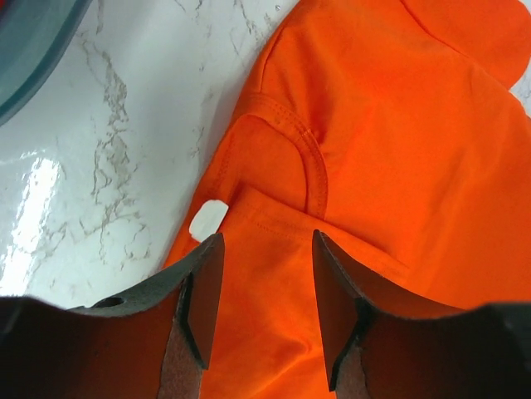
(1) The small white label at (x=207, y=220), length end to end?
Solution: It measures roughly 2.7 centimetres.
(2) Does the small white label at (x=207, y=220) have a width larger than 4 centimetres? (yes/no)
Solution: no
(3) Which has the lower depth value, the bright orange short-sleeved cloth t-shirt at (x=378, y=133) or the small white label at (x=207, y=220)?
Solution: I'd say the small white label.
